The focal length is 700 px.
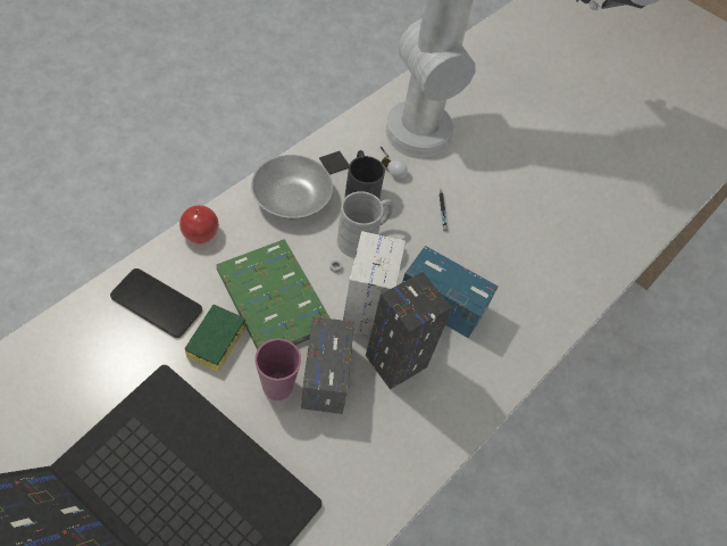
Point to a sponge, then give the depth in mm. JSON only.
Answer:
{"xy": [215, 338], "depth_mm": 1099}

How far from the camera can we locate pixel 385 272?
1048mm

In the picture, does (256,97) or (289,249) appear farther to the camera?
(256,97)

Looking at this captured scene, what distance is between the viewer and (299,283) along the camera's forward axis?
1.189 metres

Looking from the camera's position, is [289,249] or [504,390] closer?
[504,390]

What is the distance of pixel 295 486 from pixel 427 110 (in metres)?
0.728

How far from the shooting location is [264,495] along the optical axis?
995mm

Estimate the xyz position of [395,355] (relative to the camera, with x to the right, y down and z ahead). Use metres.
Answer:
(0.048, 0.122, 1.036)

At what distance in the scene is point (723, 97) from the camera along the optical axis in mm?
1595

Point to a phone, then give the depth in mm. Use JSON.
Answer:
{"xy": [156, 303], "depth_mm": 1148}

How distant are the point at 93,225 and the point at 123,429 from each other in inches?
58.78

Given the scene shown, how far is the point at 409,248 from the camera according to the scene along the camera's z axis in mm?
1275

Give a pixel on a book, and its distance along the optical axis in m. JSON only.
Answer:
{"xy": [272, 294], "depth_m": 1.172}

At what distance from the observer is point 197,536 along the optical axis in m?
0.953

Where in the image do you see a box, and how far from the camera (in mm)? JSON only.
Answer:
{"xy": [372, 278], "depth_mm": 1040}

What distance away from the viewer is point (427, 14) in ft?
3.848

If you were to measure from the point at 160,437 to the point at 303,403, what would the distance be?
21.8cm

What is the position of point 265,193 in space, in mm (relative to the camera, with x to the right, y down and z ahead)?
(-183, -147, 1296)

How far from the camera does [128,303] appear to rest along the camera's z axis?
3.748 ft

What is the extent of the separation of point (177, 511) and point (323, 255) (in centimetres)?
49.6
